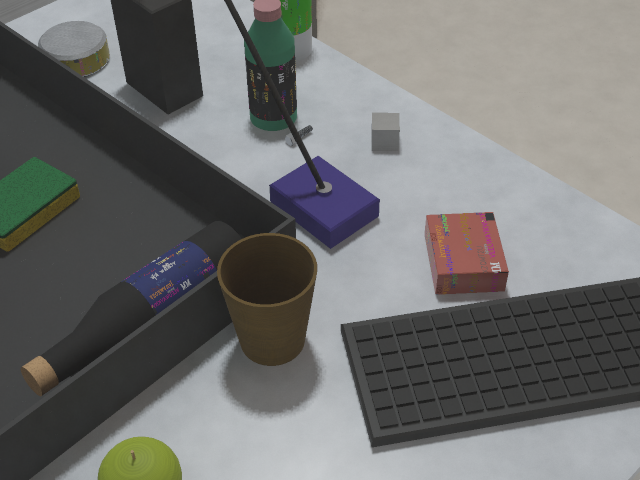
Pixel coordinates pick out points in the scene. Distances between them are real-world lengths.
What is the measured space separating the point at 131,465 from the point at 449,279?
354 millimetres

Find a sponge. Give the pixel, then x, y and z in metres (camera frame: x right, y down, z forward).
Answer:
[32,200], at (-0.301, -0.041, 0.987)

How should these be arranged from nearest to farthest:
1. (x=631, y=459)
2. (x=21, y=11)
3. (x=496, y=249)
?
(x=631, y=459) < (x=496, y=249) < (x=21, y=11)

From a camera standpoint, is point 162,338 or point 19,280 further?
point 19,280

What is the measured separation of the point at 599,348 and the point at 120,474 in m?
0.437

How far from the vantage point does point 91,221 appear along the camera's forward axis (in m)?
1.001

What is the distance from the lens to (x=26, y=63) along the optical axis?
1141mm

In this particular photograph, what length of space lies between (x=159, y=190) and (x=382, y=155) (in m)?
0.254

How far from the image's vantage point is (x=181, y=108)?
1.139m

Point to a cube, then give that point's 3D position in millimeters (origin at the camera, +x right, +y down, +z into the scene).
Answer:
(385, 132), at (74, -121, 1060)

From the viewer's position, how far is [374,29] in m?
2.342

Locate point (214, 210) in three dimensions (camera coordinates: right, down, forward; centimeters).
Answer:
(-11.2, -3.1, 99.8)

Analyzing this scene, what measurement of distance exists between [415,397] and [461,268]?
0.488ft

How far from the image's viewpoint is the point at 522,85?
7.137 ft

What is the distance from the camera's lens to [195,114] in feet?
3.709

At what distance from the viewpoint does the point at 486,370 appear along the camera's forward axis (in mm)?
843

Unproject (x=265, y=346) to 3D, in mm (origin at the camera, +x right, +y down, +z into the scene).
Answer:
(-49, 95, 842)

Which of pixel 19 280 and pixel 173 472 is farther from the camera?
pixel 19 280

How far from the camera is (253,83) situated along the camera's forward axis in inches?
42.01
